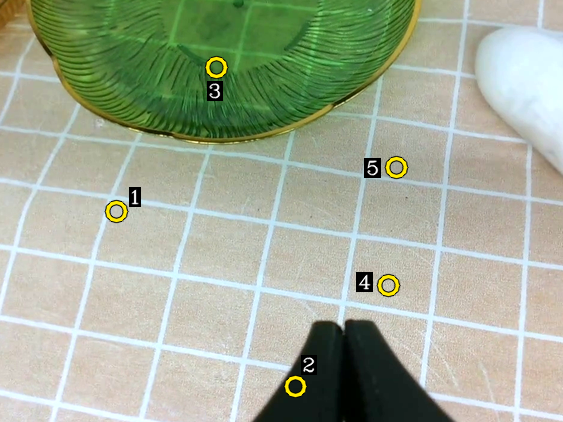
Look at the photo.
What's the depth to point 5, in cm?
33.2

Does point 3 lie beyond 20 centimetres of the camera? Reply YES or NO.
YES

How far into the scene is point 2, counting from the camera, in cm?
8.0

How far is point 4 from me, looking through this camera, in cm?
31.1

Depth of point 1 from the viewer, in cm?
33.9

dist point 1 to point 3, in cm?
11.8

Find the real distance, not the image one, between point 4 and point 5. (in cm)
7.3

